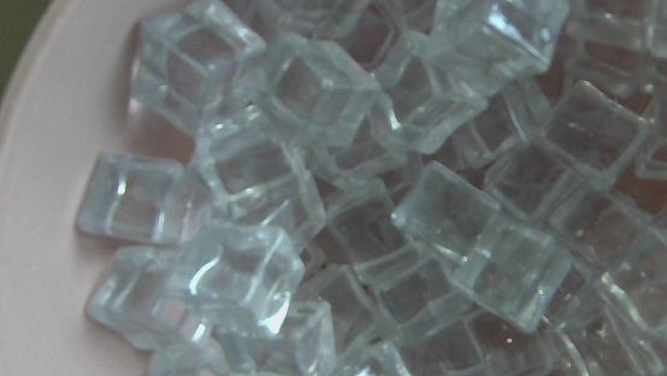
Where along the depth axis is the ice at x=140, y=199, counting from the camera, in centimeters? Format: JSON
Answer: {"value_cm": 13.1}
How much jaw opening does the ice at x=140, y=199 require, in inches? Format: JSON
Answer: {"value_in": 0.8}
